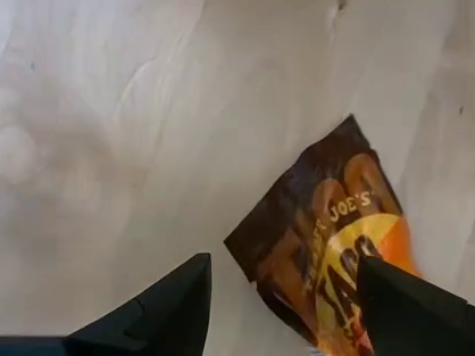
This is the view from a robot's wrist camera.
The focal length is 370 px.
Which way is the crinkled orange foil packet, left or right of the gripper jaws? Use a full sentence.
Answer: Relative to my fingers, the crinkled orange foil packet is on my right.
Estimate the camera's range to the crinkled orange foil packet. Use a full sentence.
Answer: The crinkled orange foil packet appears at a camera distance of 12.9 cm.
